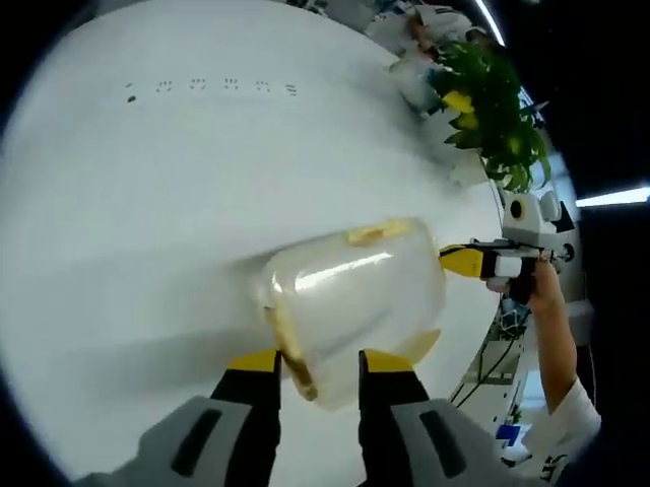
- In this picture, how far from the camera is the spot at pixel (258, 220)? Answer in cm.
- 18.0 cm
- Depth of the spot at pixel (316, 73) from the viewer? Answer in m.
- 0.262 m
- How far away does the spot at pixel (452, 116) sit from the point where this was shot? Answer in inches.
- 14.0 in
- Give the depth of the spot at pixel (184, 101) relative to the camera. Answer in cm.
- 14.8 cm
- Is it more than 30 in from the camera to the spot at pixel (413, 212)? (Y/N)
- N
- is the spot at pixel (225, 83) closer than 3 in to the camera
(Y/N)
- N
